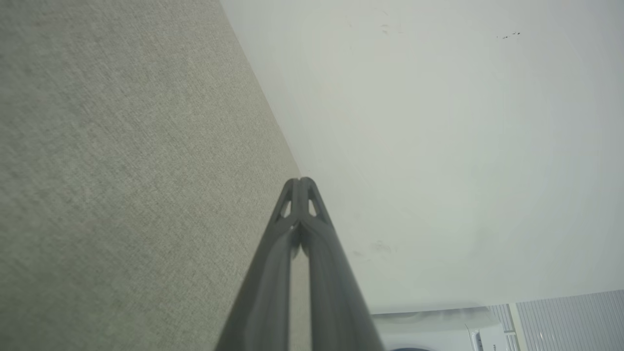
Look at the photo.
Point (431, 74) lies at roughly 55.1 centimetres from the camera.
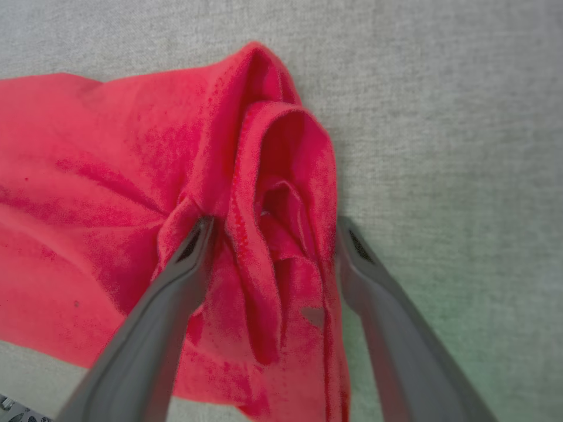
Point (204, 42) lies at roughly 11.6 centimetres from the camera.
